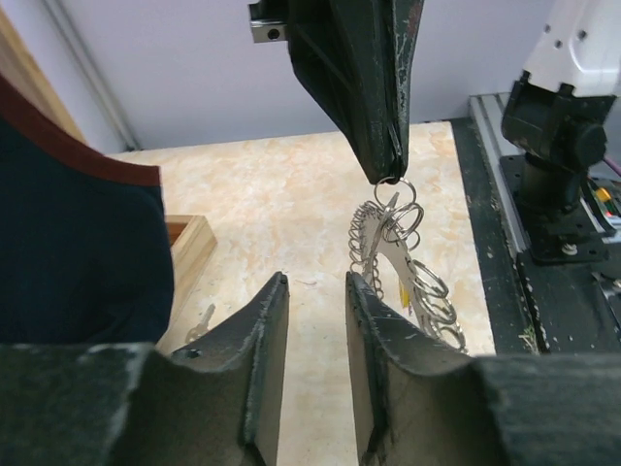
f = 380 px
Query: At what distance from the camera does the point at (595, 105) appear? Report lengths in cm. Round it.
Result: 33 centimetres
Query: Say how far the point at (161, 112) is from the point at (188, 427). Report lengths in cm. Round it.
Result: 87 centimetres
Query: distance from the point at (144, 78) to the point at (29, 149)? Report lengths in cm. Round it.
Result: 61 centimetres
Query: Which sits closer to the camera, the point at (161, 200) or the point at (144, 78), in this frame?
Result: the point at (161, 200)
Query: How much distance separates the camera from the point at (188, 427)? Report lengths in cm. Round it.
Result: 5 centimetres
